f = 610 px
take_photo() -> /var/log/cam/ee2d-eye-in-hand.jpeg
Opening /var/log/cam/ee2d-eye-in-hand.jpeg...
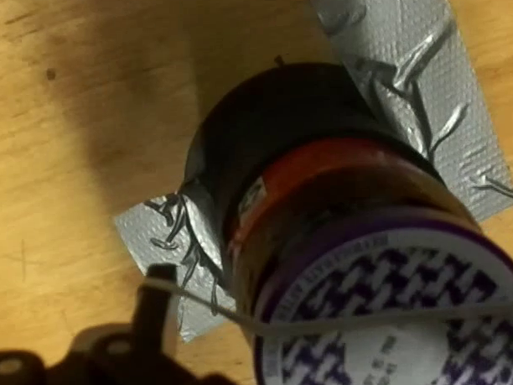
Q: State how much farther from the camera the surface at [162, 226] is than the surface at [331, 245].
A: Roughly 0.126 m.
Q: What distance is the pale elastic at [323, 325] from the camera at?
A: Roughly 0.147 m.
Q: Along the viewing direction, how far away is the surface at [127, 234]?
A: Roughly 0.271 m.
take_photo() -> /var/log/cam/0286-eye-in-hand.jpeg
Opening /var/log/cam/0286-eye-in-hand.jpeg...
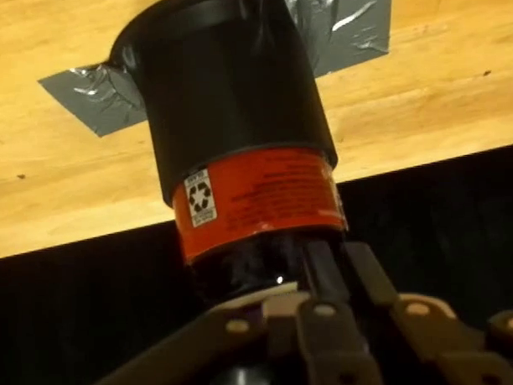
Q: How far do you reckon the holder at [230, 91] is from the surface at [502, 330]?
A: Roughly 0.152 m.
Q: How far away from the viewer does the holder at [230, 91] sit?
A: Roughly 0.247 m.
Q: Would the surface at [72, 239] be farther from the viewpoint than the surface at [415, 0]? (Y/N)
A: Y.
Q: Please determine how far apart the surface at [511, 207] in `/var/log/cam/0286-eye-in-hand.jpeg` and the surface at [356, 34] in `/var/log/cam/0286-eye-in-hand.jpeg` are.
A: Roughly 0.606 m.
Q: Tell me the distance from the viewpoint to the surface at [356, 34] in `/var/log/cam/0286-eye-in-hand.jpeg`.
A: Roughly 0.313 m.
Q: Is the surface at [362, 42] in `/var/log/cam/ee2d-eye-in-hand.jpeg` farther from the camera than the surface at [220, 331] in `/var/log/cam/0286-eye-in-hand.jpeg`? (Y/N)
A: Y.
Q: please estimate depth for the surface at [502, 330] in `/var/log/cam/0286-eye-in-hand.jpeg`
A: Roughly 0.124 m.
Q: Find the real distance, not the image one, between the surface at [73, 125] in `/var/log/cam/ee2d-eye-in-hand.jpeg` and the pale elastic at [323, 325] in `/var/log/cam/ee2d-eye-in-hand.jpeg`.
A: Roughly 0.153 m.
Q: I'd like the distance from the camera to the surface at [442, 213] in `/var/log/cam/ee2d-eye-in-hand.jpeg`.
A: Roughly 0.151 m.
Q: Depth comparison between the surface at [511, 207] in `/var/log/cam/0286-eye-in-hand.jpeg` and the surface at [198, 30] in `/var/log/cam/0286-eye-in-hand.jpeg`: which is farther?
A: The surface at [511, 207] in `/var/log/cam/0286-eye-in-hand.jpeg`.
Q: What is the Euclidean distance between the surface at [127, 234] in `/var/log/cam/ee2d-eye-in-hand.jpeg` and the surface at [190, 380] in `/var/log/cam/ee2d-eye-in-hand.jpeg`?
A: Roughly 0.180 m.
